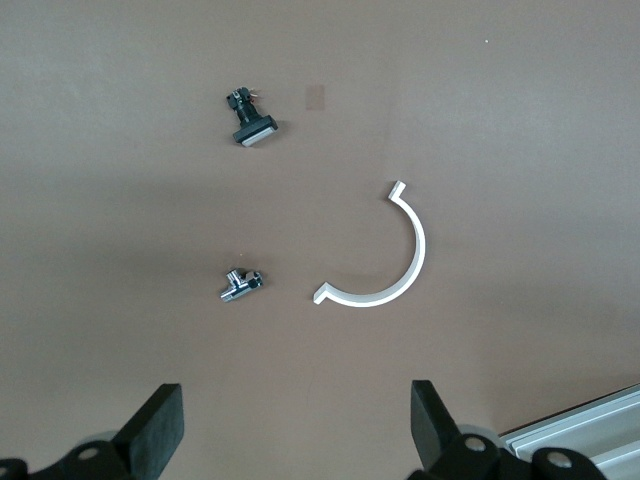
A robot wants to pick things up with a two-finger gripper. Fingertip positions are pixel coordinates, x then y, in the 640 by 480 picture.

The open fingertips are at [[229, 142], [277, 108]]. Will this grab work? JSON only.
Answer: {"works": true}

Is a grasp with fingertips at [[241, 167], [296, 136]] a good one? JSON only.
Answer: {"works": false, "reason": "misses"}

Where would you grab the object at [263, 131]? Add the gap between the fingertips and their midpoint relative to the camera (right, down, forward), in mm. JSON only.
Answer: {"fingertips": [[223, 138], [278, 104]], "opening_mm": 80, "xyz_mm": [-89, -151, 476]}

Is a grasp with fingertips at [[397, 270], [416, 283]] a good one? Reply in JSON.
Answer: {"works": true}

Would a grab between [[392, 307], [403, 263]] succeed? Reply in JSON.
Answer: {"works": false, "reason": "slips"}

